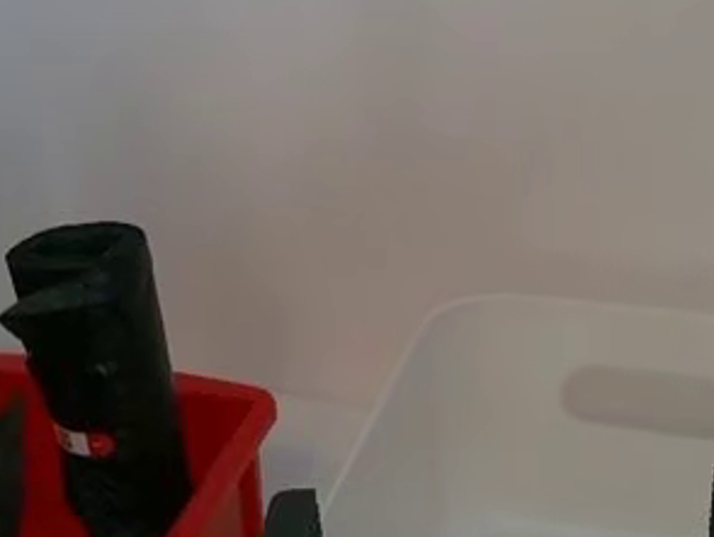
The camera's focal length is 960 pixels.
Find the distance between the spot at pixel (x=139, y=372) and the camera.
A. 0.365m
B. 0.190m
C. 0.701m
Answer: A. 0.365m
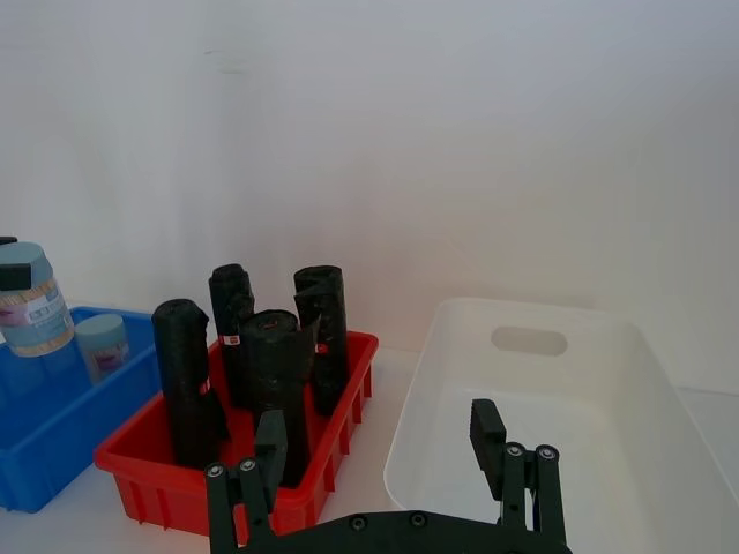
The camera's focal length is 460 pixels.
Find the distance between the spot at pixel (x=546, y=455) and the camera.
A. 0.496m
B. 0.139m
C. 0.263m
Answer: B. 0.139m
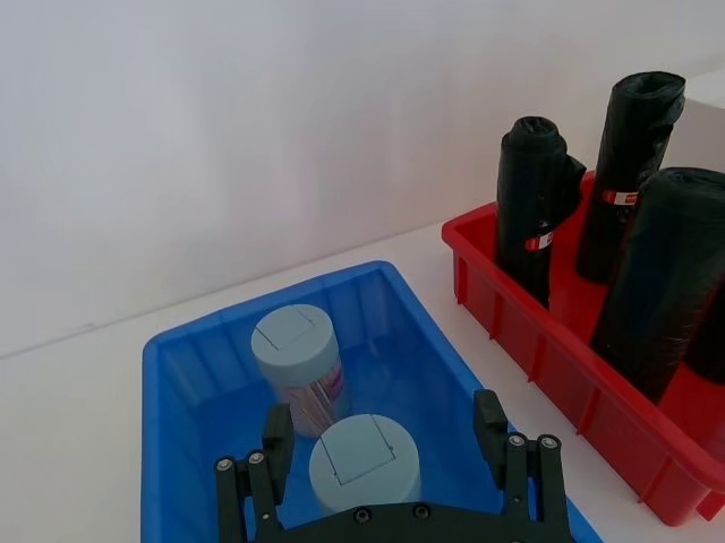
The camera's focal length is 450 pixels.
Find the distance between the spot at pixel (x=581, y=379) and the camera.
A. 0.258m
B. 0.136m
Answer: A. 0.258m
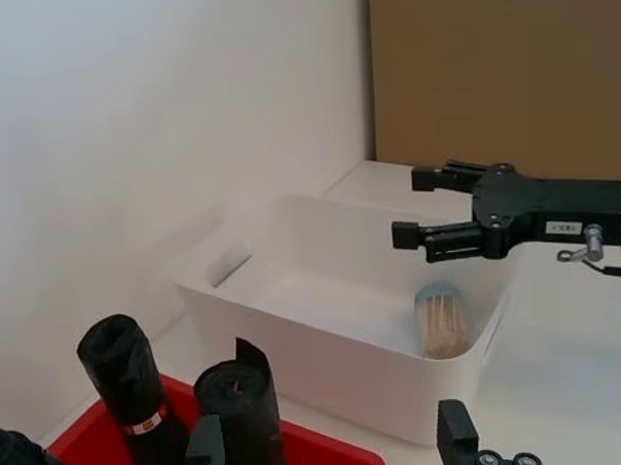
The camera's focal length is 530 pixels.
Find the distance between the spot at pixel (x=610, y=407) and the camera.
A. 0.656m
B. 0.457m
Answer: B. 0.457m
